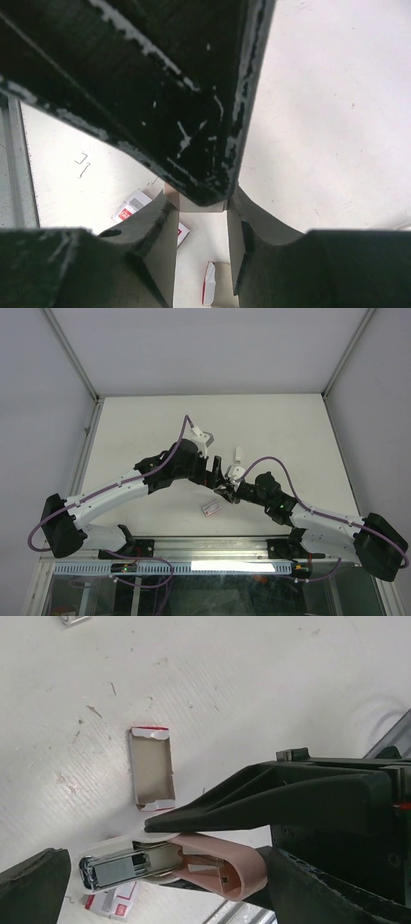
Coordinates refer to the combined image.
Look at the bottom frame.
For the fingers to line up with the stapler at pixel column 220, row 872, the hand should shift 2.8 cm right.
Taken left-right from the claw, the grey-brown open sleeve at pixel column 152, row 768 is located 1.4 cm left.
The sideways correction needed to align the end effector with the red-and-white box at pixel column 115, row 902 is 4.5 cm left.
For the fingertips to be even with the grey-brown open sleeve at pixel column 152, row 768, the arm must advance 15.9 cm.
